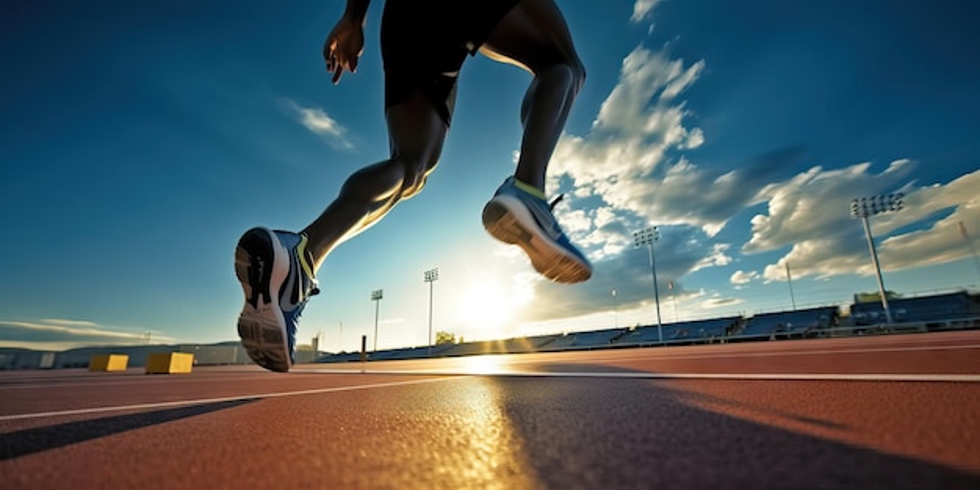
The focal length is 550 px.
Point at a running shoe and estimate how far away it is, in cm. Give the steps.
Pixel: (273, 293)
Edge pixels: (271, 370), (276, 230)
Size in the image = √((276 − 271)² + (370 − 230)²) = 140 px
Physical size ≈ 27.0 cm
Depth = focal length × physical size ÷ size in the image = 550 × 27.0 ÷ 140 = 106.1 cm
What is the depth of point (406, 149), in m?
1.315
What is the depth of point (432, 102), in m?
1.314
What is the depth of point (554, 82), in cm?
124.3
